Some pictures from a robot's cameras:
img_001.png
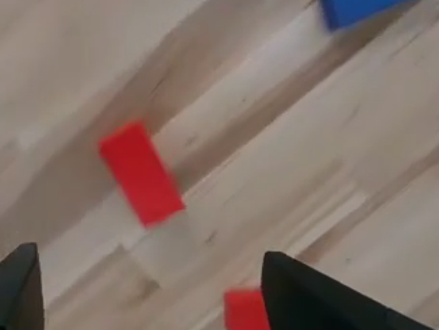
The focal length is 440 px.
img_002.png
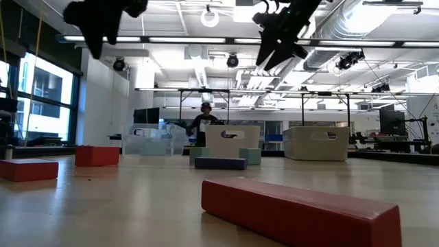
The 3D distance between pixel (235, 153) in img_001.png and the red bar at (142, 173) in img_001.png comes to 7.1 cm.
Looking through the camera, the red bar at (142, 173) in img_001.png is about 26.3 cm away.
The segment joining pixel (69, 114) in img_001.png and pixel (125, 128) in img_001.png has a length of 3.7 cm.
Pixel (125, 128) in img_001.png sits 28.4 cm from the camera.
